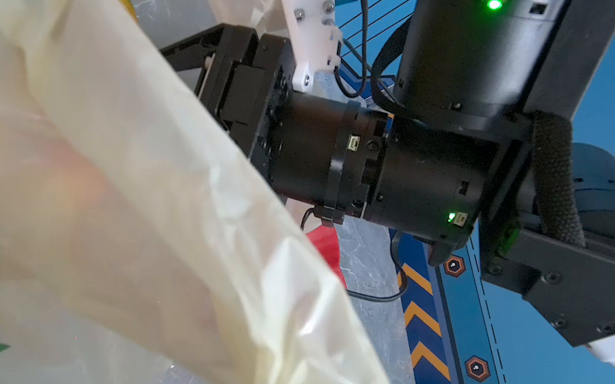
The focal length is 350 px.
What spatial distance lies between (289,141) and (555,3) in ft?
0.359

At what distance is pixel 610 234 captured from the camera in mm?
142

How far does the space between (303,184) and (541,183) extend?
0.326ft

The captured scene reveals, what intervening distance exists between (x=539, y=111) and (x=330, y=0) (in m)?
0.127

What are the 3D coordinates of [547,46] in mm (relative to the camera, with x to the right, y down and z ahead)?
(82, -46, 128)

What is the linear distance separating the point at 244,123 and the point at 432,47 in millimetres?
80

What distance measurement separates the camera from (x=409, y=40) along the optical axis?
15.0 cm

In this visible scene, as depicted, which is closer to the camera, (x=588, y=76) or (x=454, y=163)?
(x=588, y=76)

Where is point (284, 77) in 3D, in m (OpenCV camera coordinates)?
(-0.012, -0.051, 0.171)

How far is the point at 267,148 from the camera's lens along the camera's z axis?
6.74 inches

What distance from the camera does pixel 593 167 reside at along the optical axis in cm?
17.1

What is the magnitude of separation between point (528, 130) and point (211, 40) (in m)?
0.143

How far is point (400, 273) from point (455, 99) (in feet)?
2.308

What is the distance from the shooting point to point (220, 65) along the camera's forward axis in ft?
0.518

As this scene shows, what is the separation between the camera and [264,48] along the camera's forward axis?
162 mm

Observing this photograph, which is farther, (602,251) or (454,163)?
(454,163)

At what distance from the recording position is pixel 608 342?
160 millimetres

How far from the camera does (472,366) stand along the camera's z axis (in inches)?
27.96

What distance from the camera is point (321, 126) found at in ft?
0.572

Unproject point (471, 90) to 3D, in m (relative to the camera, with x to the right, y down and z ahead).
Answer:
(0.061, -0.035, 0.136)
